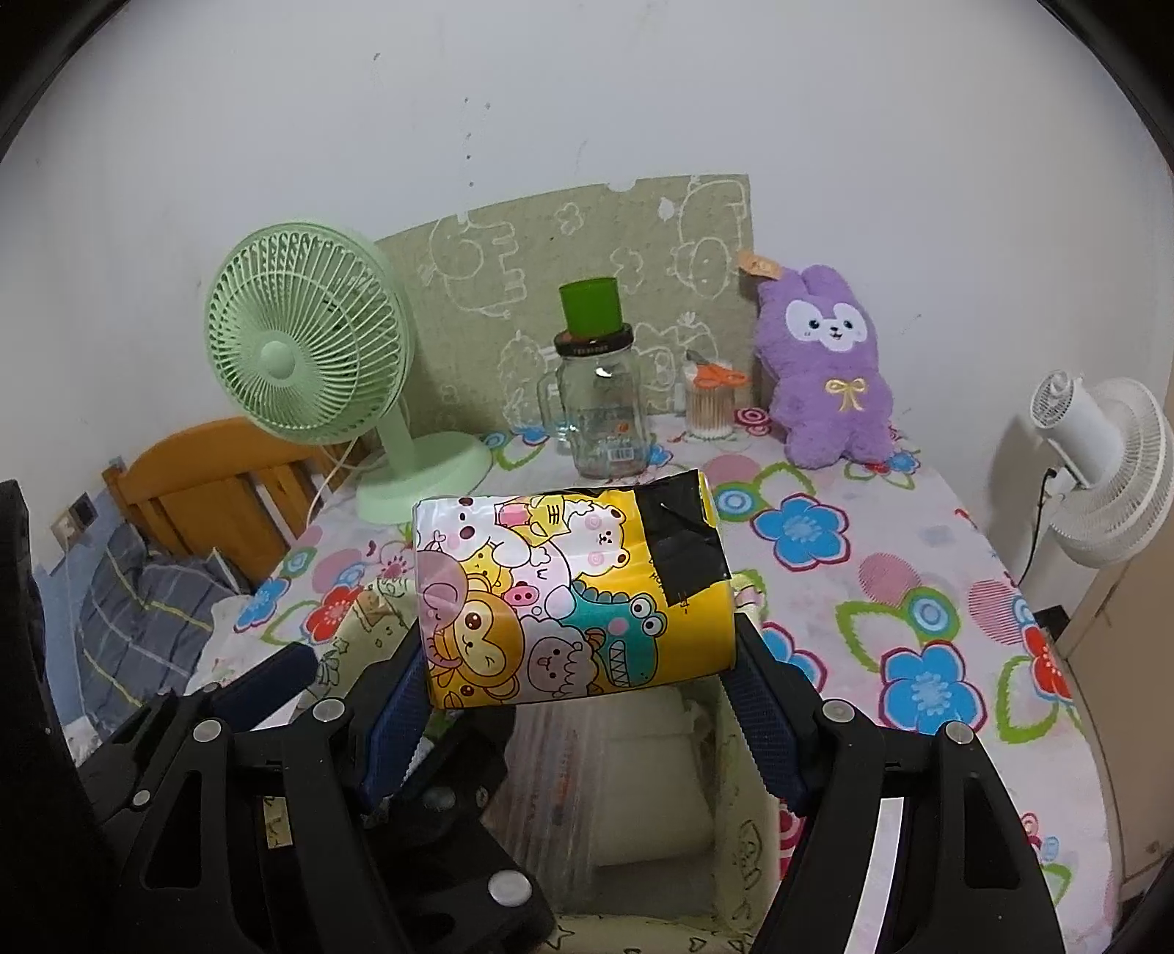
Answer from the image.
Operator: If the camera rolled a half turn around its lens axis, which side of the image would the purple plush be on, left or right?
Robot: left
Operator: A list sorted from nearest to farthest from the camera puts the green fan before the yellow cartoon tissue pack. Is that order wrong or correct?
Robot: wrong
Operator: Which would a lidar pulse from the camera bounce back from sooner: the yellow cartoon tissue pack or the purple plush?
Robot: the yellow cartoon tissue pack
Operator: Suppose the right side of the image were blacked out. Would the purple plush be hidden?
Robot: yes
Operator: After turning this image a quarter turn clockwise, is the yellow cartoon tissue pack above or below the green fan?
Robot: below
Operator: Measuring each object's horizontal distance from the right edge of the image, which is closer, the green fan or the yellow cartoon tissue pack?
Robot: the yellow cartoon tissue pack
